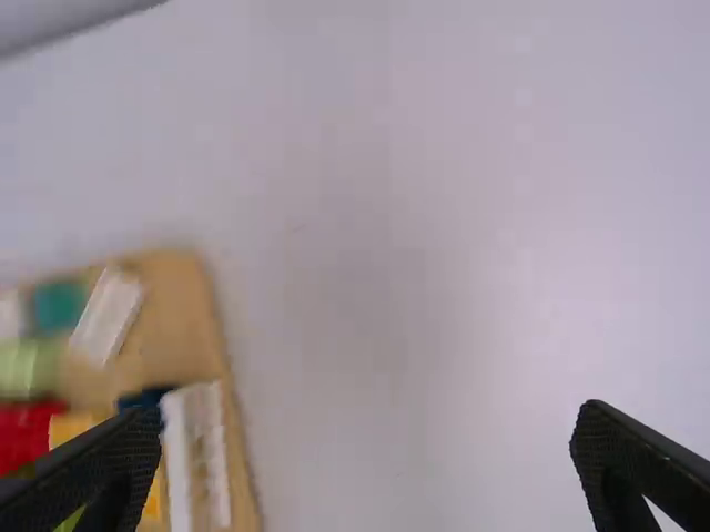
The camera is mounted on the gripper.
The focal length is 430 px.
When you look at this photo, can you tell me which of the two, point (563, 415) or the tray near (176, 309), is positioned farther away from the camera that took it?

the tray near (176, 309)

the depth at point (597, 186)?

25.6 cm

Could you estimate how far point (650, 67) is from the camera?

25.2 cm

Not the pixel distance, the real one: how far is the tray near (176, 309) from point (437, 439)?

19.3 cm

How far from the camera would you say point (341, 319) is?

28.1 cm

